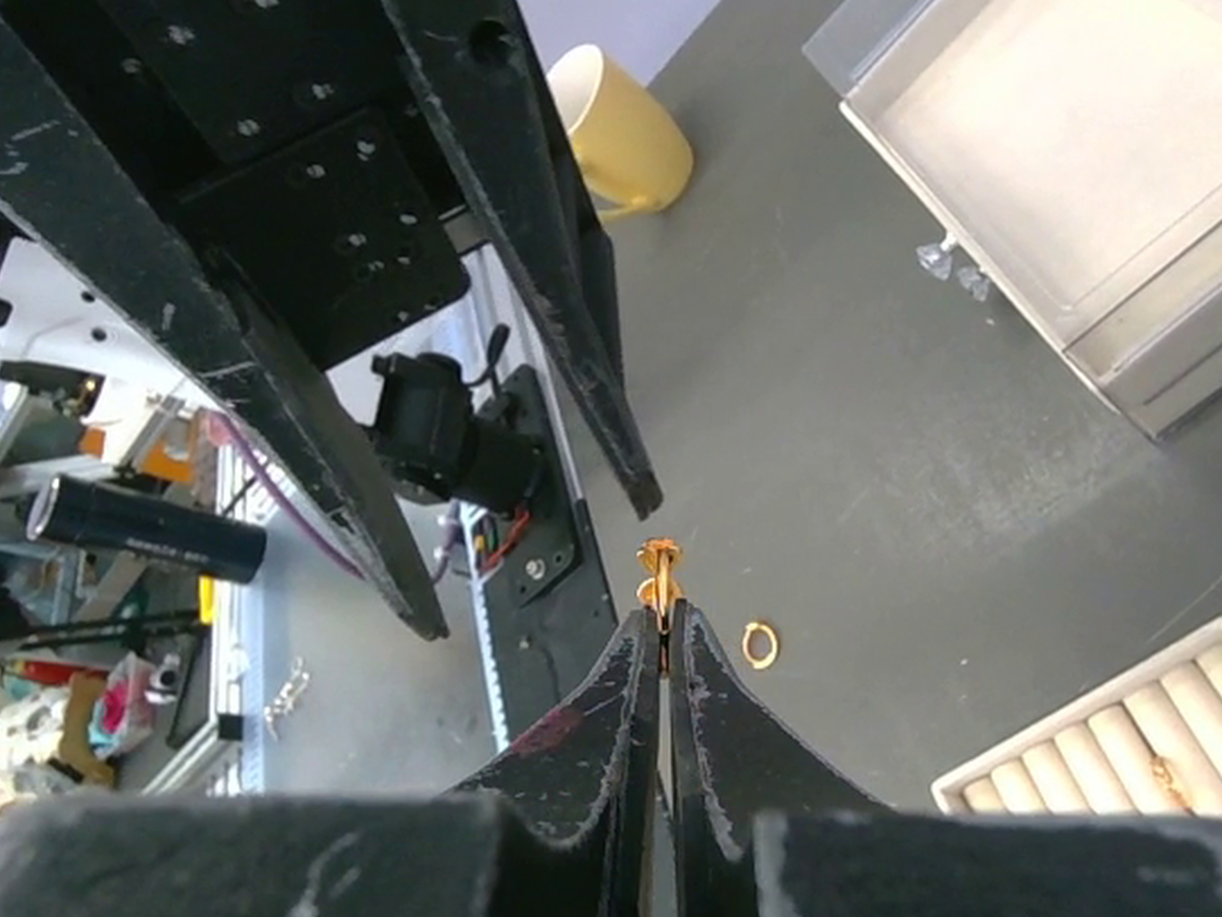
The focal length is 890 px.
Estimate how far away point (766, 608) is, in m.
0.488
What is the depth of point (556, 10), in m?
0.711
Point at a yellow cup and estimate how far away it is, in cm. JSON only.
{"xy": [629, 143], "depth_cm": 59.7}
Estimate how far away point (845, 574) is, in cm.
45.9
